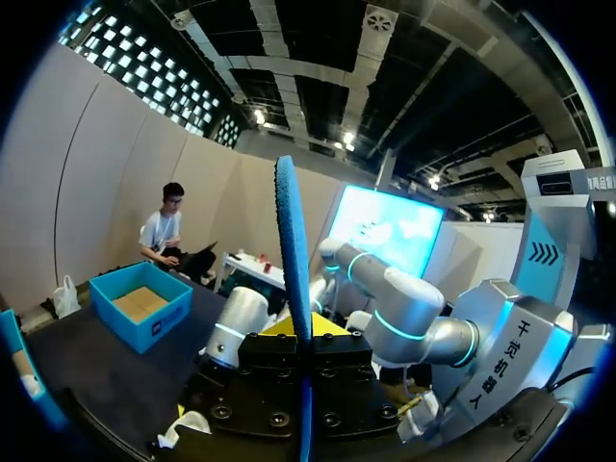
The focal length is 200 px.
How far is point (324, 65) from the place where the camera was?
10.234 feet

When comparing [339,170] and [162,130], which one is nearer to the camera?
[162,130]

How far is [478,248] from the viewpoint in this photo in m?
2.068

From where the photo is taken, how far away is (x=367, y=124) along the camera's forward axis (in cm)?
493.8

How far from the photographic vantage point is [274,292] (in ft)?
6.228

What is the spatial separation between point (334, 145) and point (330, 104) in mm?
1940

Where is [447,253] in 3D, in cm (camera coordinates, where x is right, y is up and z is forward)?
(173.8, -22.2, 207.8)

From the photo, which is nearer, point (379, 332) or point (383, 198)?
point (379, 332)

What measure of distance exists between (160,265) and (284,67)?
4548 millimetres

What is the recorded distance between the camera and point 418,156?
17.045 ft

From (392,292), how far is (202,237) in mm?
2767

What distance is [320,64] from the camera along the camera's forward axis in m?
3.108

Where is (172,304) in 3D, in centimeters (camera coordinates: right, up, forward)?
(-49.3, -25.4, 60.2)

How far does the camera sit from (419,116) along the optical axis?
144.97 inches

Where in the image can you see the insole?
[291, 270]

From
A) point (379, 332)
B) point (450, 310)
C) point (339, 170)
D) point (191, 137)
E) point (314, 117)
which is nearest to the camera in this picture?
point (379, 332)

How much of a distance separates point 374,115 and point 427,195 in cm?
356.5

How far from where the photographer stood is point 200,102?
4.192 m
